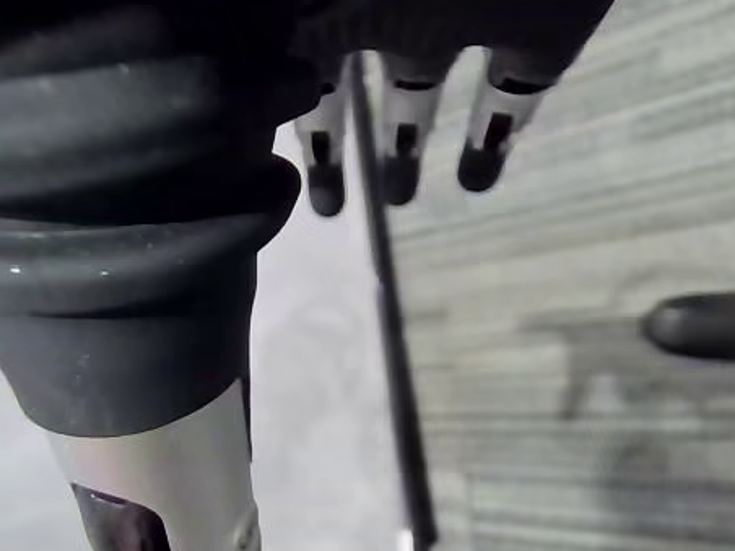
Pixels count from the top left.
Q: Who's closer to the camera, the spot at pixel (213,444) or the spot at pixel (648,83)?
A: The spot at pixel (213,444), by the look of it.
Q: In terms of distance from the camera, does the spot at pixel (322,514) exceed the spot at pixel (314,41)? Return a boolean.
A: true
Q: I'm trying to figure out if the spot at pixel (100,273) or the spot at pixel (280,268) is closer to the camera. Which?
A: The nearer one is the spot at pixel (100,273).
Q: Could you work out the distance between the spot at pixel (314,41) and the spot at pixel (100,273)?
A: Roughly 44 millimetres in a straight line.
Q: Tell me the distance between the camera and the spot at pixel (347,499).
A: 533 millimetres.
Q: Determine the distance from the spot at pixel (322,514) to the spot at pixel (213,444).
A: Looks like 473 millimetres.
